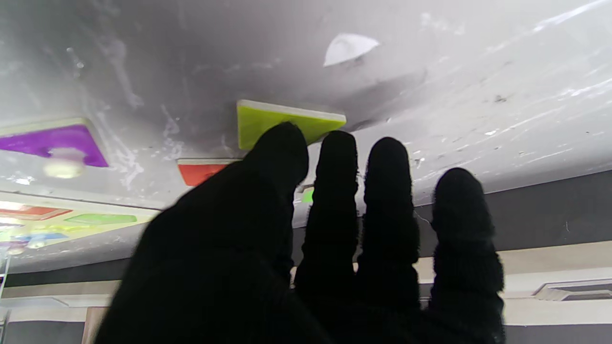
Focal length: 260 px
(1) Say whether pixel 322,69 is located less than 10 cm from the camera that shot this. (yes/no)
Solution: yes
